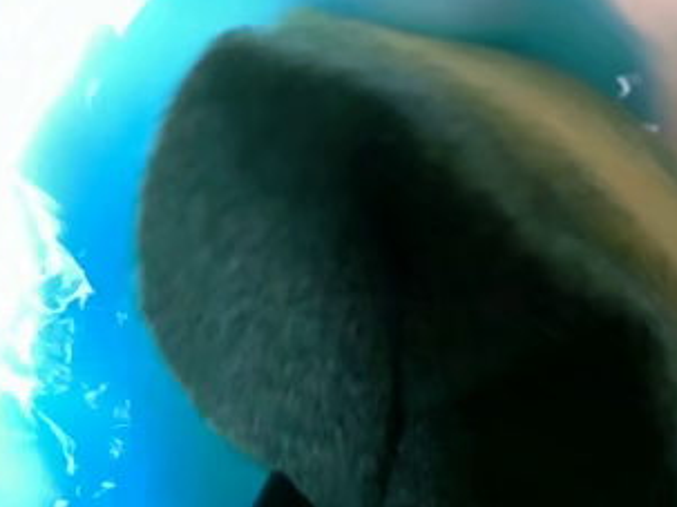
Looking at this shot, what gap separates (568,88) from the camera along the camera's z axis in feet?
0.31

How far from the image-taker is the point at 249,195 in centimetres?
9.6

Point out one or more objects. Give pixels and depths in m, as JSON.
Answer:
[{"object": "green sponge", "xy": [472, 302], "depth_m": 0.097}]

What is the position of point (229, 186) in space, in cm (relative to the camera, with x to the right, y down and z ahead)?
(-1.4, -0.9, 9.6)

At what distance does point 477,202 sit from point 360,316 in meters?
0.02

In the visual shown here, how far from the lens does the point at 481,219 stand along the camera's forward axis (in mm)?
95

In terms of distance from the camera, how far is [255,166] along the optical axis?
0.10 meters

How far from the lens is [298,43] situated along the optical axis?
9.1cm

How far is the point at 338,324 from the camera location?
0.302ft

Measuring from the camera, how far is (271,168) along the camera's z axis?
9.5 centimetres

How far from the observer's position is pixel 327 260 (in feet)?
0.31

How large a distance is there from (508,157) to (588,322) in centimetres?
2.6

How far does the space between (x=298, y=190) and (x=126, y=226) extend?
24 mm

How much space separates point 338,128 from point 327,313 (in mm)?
24

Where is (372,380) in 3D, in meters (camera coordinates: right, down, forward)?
(0.004, 0.016, 0.090)
